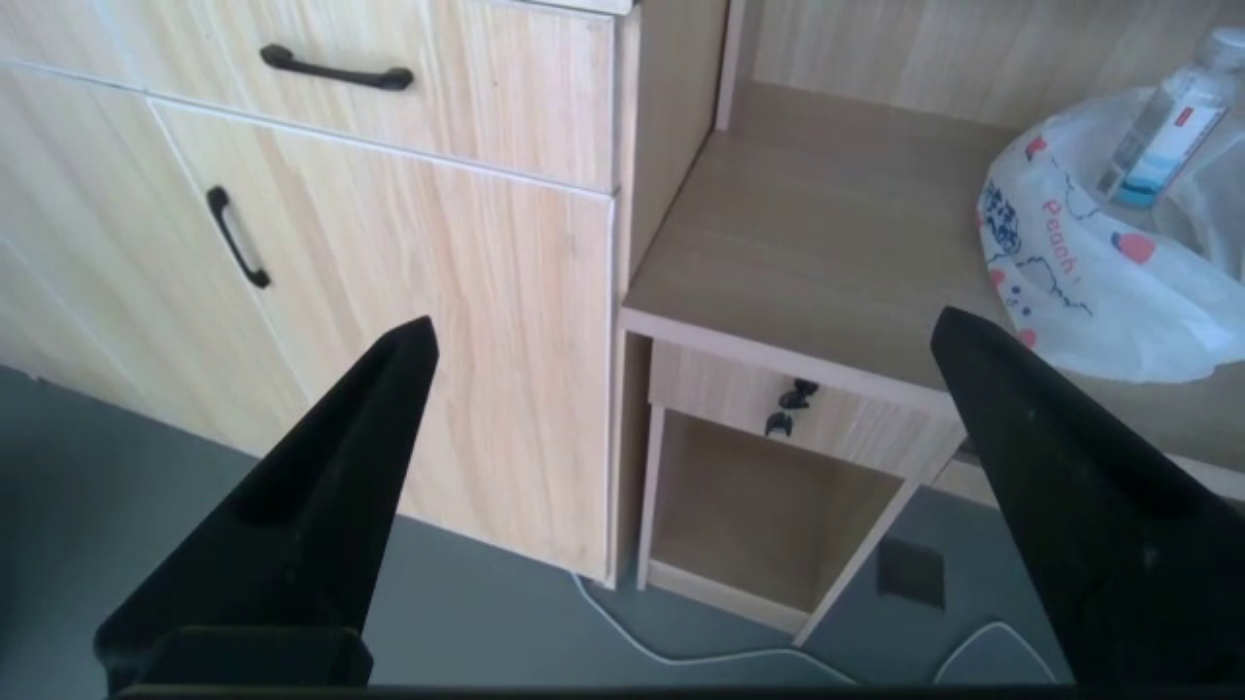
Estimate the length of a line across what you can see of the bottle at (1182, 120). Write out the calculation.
Physical size ≈ 5.1 cm
Opposite edges: (1153, 97), (1203, 137)
Size in pixels = √((1203 − 1153)² + (137 − 97)²) = 64 px
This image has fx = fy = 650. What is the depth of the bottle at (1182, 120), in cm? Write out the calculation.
Depth = focal length × physical size ÷ size in pixels = 650 × 5.1 ÷ 64 = 51.8 cm
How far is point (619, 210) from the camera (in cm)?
49.6
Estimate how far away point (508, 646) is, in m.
0.98
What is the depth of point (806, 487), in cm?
103.6
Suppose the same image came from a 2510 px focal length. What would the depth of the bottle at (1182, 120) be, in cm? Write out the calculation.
Depth = focal length × physical size ÷ size in pixels = 2510 × 5.1 ÷ 64 = 200.0 cm
